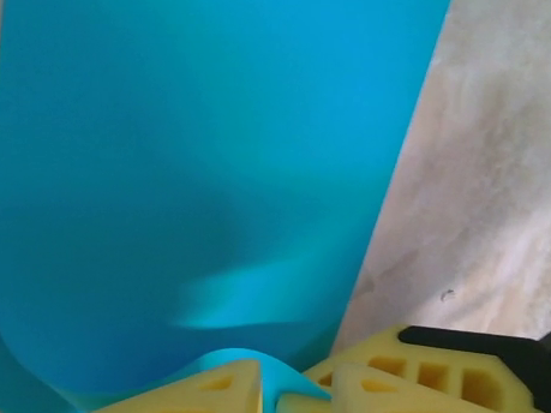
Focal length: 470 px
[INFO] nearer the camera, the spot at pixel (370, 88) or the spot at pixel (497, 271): The spot at pixel (370, 88)
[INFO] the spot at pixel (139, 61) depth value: 7.9 centimetres
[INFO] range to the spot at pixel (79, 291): 8.4 centimetres
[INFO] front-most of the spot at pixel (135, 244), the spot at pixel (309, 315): The spot at pixel (135, 244)
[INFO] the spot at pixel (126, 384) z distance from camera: 9.8 centimetres
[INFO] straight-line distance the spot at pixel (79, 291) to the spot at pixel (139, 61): 4.1 centimetres
